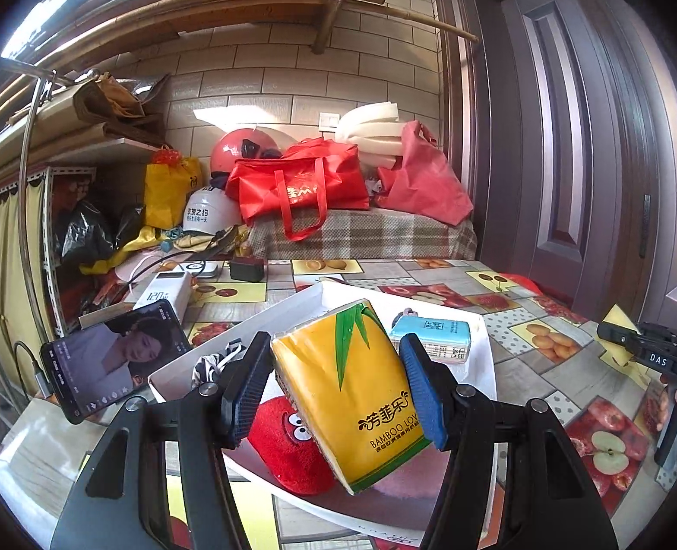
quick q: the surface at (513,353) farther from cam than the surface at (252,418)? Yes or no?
Yes

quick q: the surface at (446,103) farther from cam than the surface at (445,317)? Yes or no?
Yes

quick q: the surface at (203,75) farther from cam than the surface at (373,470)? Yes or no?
Yes

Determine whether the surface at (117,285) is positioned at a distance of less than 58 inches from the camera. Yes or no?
Yes

